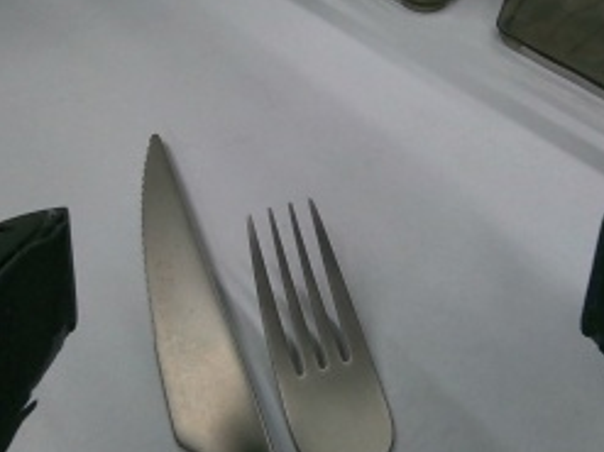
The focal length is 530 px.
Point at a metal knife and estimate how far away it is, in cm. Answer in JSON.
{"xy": [184, 343], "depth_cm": 13.4}
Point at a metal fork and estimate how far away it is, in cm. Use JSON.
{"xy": [324, 370], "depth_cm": 12.8}
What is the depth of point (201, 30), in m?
0.219
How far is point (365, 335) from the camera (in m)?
0.134
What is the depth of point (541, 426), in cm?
11.7
